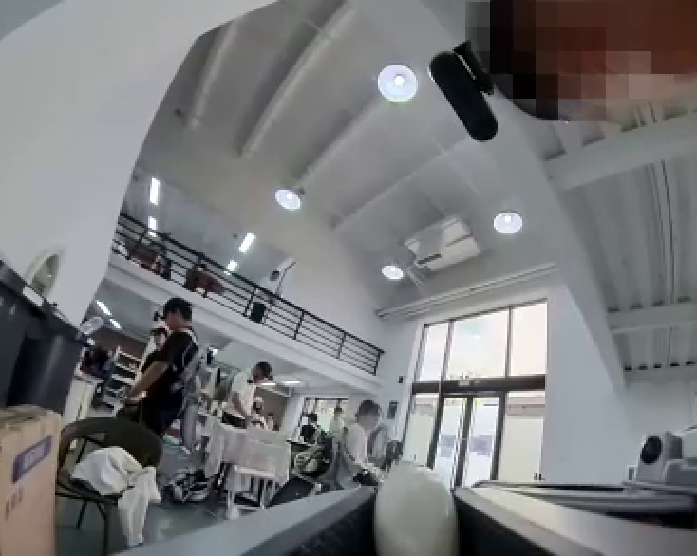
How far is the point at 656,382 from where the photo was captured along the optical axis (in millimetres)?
2319

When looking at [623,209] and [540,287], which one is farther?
[540,287]

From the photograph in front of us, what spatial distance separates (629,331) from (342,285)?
19.074 ft

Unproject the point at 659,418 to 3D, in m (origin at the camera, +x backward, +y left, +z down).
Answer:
(-2.049, -3.972, 1.585)

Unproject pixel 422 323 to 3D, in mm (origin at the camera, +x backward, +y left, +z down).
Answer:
(-6674, -1761, 1062)

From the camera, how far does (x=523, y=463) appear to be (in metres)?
3.33

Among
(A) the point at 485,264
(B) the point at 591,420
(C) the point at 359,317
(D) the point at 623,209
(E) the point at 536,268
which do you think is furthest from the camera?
(C) the point at 359,317

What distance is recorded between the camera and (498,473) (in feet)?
11.61

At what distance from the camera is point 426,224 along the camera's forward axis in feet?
19.31

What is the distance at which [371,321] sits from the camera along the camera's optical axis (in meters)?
7.32

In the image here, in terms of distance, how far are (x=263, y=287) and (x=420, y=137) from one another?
13.474 ft

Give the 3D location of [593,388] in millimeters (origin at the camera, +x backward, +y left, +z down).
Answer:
(-2984, -3506, 1436)

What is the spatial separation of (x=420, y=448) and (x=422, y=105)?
242.23 inches

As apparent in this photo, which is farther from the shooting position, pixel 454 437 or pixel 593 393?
pixel 454 437

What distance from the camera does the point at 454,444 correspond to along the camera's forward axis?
14.676 feet

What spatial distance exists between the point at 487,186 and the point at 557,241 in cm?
349.2

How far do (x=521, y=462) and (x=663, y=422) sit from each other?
226.5cm

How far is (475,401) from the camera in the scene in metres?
4.65

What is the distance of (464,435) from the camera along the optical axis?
4445mm

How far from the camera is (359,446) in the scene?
70.79 inches

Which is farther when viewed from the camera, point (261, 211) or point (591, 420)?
point (261, 211)

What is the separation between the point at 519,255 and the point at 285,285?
4.72 metres

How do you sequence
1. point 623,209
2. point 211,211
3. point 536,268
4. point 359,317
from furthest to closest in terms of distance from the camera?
point 359,317 > point 211,211 > point 536,268 > point 623,209
